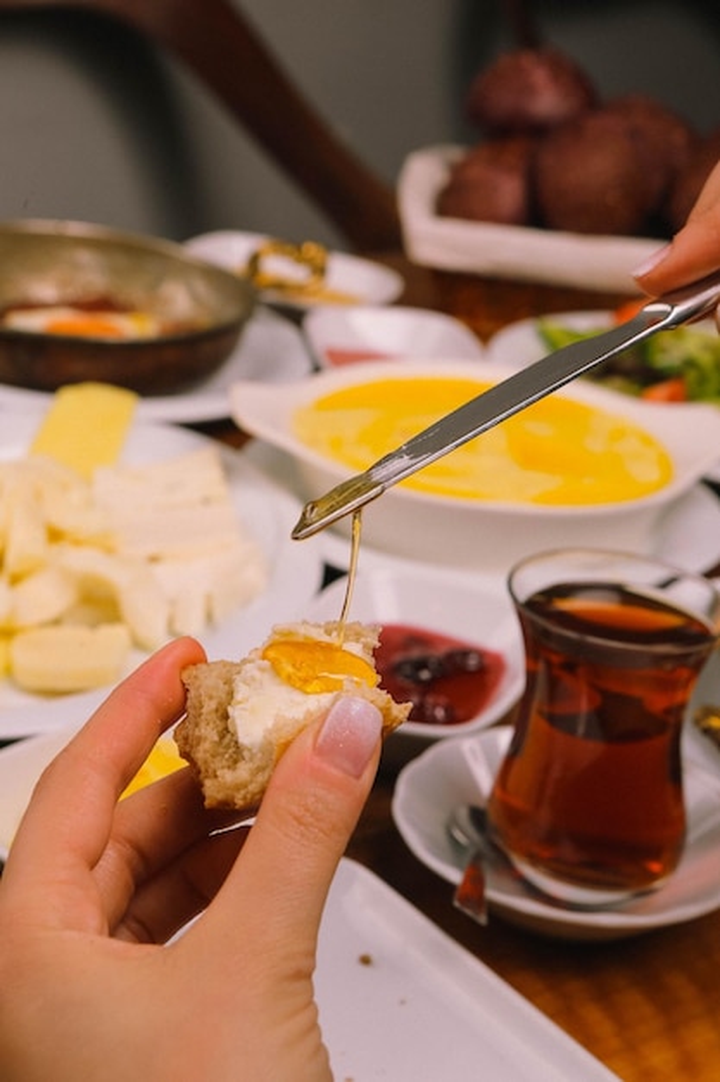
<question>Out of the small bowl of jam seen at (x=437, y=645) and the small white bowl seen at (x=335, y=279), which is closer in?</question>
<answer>small bowl of jam</answer>
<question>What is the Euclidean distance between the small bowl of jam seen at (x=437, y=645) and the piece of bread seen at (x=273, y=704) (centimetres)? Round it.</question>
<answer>19</answer>
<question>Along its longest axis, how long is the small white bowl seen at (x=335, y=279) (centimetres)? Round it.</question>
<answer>12</answer>
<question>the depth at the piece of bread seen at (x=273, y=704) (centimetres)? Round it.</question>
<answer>44</answer>
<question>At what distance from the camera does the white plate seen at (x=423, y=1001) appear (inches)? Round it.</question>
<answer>20</answer>
